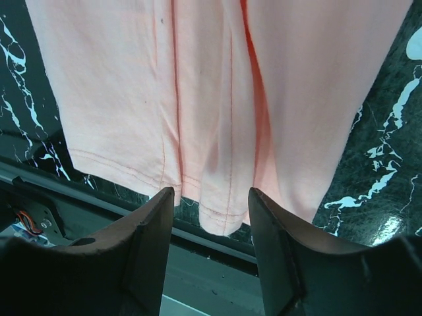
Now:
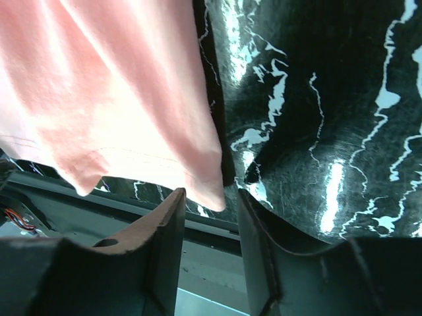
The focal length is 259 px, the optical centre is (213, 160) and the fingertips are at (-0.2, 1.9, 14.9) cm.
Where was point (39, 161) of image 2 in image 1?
[111, 180]
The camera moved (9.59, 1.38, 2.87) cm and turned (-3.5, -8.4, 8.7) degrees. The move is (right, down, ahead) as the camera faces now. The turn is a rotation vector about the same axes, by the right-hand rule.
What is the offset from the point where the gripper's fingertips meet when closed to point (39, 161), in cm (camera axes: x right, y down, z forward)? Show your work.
Match in image 1: (111, 180)
Lens distortion: small
With the camera's turn undone = (111, 180) rotated by (3.5, 8.4, -8.7) degrees = (156, 175)
Shift in x = 156 − 39 = 117 px
Pixels from centre = 156 − 213 = -57 px
Depth = (focal length × move right − pixels from centre × move ahead) / shift = (259 × 9.59 − (-57) × 2.87) / 117 = (2483.81 − (-163.59)) / 117 = 2647.4 / 117 = 22.6 cm
Right of the camera ≈ -15.4 cm
Down from the camera ≈ 0.1 cm
Offset = (right, down, depth) − fingertips = (-15.4, 0.1, 22.6) − (-0.2, 1.9, 14.9) = (-15.2, -1.8, 7.7) cm
Is that point where the fingertips would close? no
